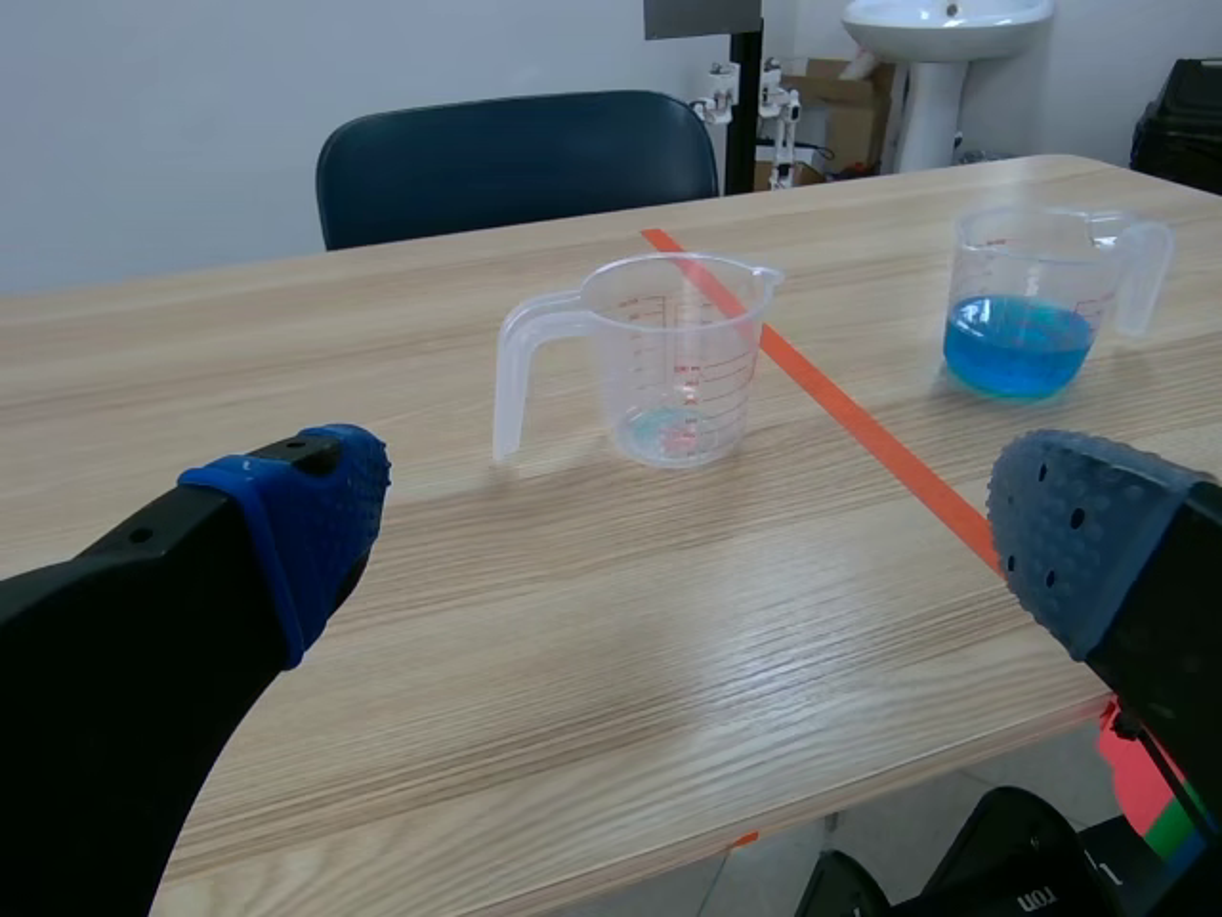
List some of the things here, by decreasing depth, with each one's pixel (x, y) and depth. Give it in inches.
1. cardboard box: [858, 109]; 97.2 in
2. cardboard box: [804, 176]; 96.5 in
3. dark blue chair: [470, 167]; 32.2 in
4. clear plastic measuring cup: [1033, 289]; 15.3 in
5. clear plastic measuring cup: [674, 337]; 12.6 in

